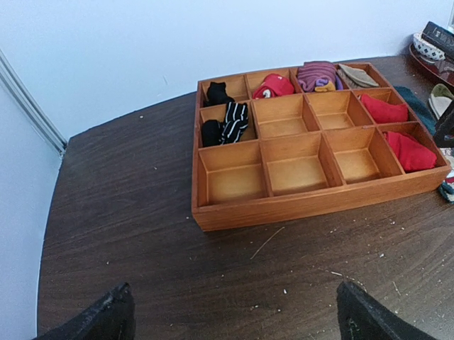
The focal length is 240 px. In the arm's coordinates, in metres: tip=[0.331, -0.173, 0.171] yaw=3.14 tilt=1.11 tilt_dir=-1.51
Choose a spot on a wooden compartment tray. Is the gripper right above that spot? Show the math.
Wooden compartment tray: pixel (313, 155)
Where the gripper would land: (256, 320)
Offset right in the image ~ 0.091 m
Offset up in the image ~ 0.208 m
Image right, in the arm's axes = (cos(yaw), sin(yaw)) = (cos(3.14), sin(3.14)) = (-1.000, 0.002)
Image up, in the arm's axes = (-sin(yaw), cos(yaw)) = (-0.002, -1.000)
Move = offset right * image right + offset up * image up = 0.091 * (-1.000, 0.002) + 0.208 * (-0.002, -1.000) = (-0.091, -0.208) m
New position = tip + move = (0.331, -0.173) + (-0.091, -0.208) = (0.240, -0.381) m
Distance to move = sqrt((-0.091)**2 + (-0.208)**2) = 0.227 m
Lined up (within 0.02 m)? 0.227 >= 0.02, so no
